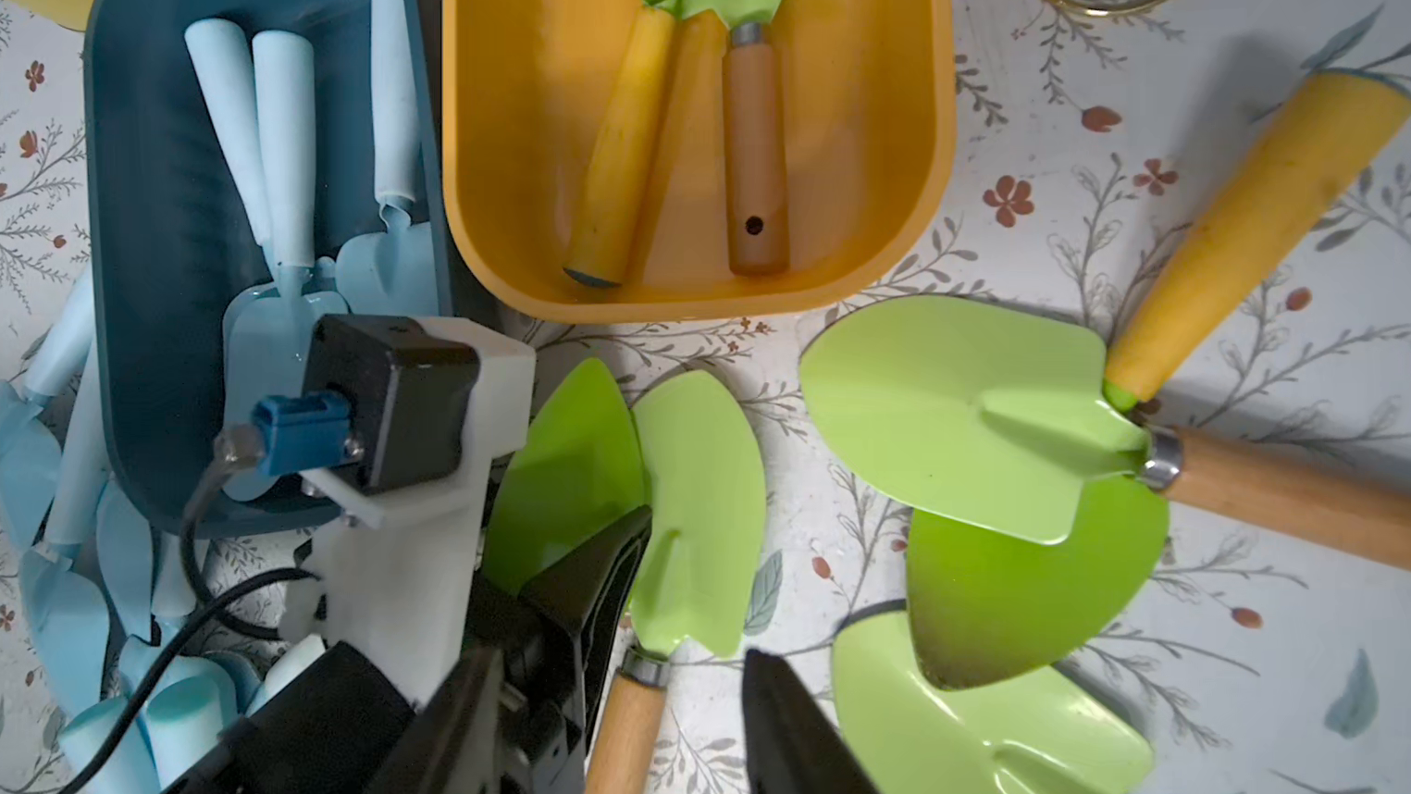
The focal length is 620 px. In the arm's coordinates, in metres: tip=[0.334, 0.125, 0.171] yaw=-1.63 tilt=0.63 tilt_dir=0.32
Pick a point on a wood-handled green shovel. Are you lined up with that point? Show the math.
Wood-handled green shovel: at (702, 500)
Where the gripper would land, going straight down: (736, 524)
Offset right in the picture ≈ -0.013 m
Offset up in the picture ≈ 0.008 m
Picture right, in the arm's axes = (cos(yaw), sin(yaw)) = (cos(-1.63), sin(-1.63)) = (-0.059, -0.998)
Picture up, in the arm's axes = (-sin(yaw), cos(yaw)) = (0.998, -0.059)
Move = offset right × picture right + offset up × picture up = -0.013 × (-0.059, -0.998) + 0.008 × (0.998, -0.059) = (0.009, 0.013) m
Goal = tip + move = (0.334, 0.125) + (0.009, 0.013) = (0.343, 0.138) m
Length of the move = √(0.009² + 0.013²) = 0.016 m
Lined up (within 0.02 m)? 0.016 < 0.02, so yes
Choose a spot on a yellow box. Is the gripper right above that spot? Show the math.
Yellow box: at (936, 155)
Where the gripper would land, going straight down: (736, 524)
Offset right in the picture ≈ 0.066 m
Offset up in the picture ≈ 0.108 m
Picture right, in the arm's axes = (cos(yaw), sin(yaw)) = (cos(-1.63), sin(-1.63)) = (-0.059, -0.998)
Picture up, in the arm's axes = (-sin(yaw), cos(yaw)) = (0.998, -0.059)
Move = offset right × picture right + offset up × picture up = 0.066 × (-0.059, -0.998) + 0.108 × (0.998, -0.059) = (0.104, -0.072) m
Goal = tip + move = (0.334, 0.125) + (0.104, -0.072) = (0.438, 0.053) m
Length of the move = √(0.104² + (-0.072)²) = 0.126 m
Lined up (within 0.02 m)? 0.126 ≥ 0.02, so no
